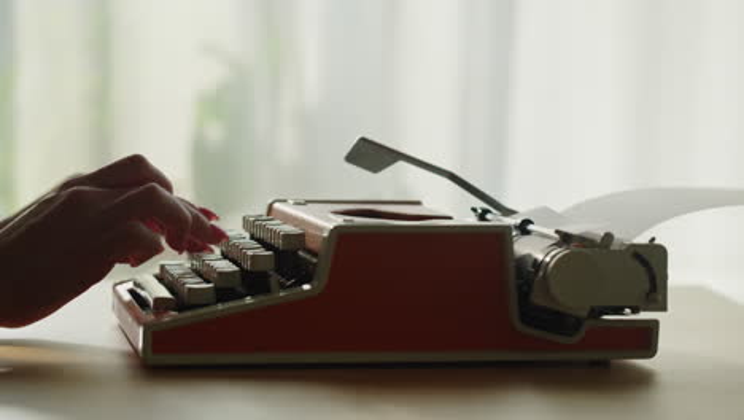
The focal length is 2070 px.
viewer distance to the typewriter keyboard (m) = 1.24
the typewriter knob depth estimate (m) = 1.18
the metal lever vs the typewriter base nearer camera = typewriter base
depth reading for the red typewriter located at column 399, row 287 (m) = 1.20
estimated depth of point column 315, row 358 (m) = 1.19
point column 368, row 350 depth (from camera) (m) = 1.20
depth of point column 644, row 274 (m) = 1.19
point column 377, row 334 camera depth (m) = 1.20
